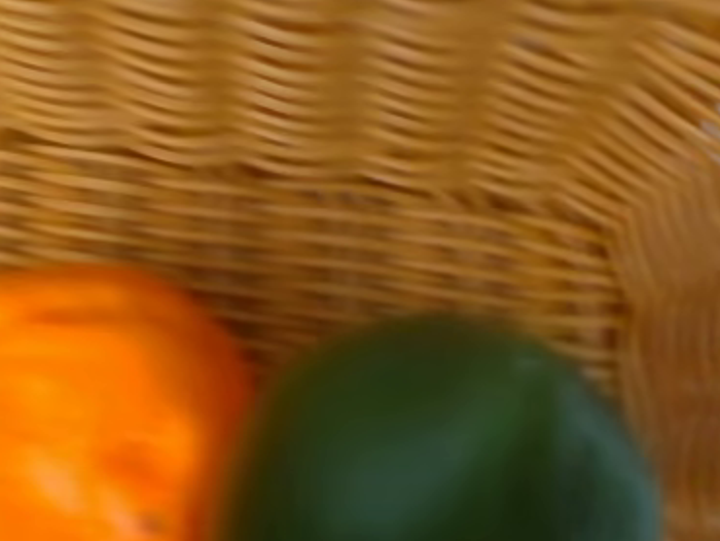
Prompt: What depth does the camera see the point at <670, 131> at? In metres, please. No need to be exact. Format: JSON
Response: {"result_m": 0.21}

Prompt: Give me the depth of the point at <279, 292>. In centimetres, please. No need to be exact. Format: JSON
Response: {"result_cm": 24}

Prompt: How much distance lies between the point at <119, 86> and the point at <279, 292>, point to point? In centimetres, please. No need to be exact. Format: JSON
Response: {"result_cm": 5}

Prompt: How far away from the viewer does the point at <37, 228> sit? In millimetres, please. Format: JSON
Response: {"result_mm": 243}

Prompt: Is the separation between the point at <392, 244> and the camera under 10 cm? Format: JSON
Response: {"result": false}

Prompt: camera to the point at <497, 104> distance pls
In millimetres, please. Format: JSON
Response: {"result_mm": 215}

